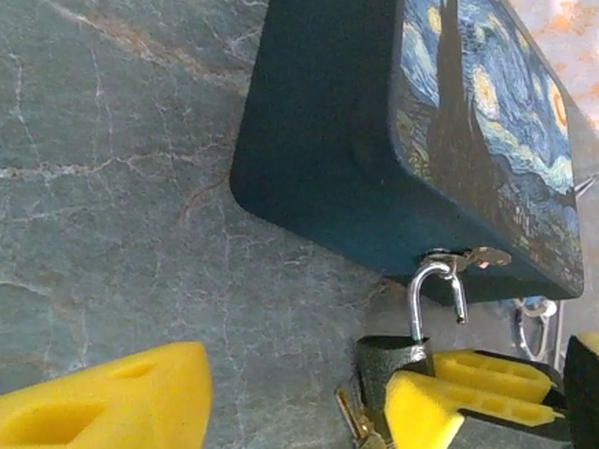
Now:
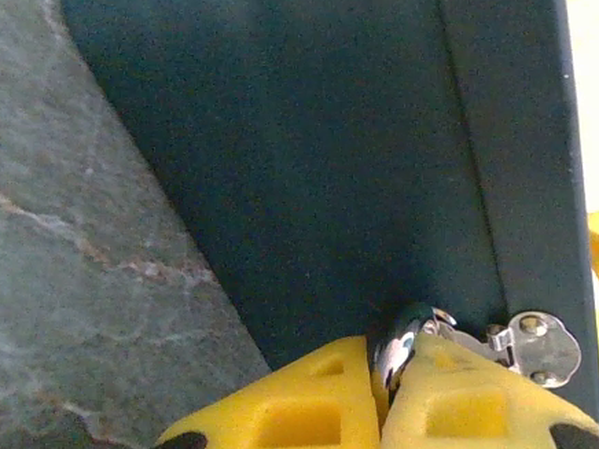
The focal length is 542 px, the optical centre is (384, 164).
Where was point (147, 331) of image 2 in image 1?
[12, 214]
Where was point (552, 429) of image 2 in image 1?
on the gripper
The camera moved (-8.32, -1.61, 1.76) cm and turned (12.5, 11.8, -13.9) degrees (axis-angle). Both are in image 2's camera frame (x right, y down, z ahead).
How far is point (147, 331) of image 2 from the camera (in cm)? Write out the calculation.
Same point in image 1: (12, 214)
Lens distortion: small
Without the rotation = (12, 214) rotated by (-12.5, -11.8, 13.9) degrees = (-215, 229)
Shift in x = -215 - 147 = -362 px
Pixels from centre = -215 - 384 = -599 px
Depth = (focal length * move right - pixels from centre * move ahead) / shift = (542 * (-8.32) - (-599) * 1.76) / (-362) = (-4509.44 - (-1054.24)) / (-362) = -3455.2 / (-362) = 9.5 cm
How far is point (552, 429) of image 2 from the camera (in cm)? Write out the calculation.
Same point in image 1: it moves with the camera, so can't triangulate
Depth by eye ~ 6.2 cm
